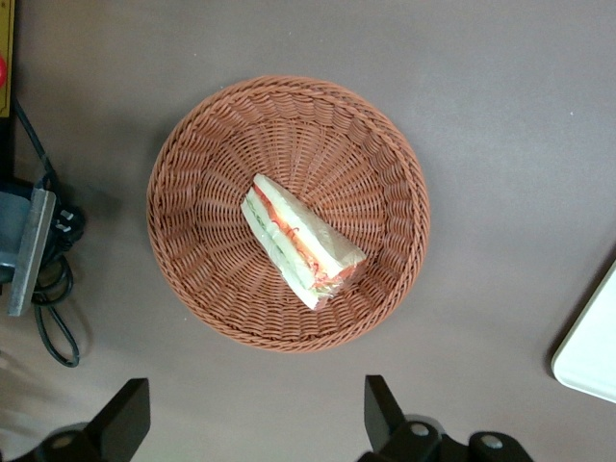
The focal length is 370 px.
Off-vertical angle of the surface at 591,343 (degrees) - 90°
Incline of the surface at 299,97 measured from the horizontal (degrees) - 63°
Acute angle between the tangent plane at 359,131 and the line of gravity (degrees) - 25°
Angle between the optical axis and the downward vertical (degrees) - 17°
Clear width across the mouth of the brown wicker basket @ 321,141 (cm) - 27.3 centimeters
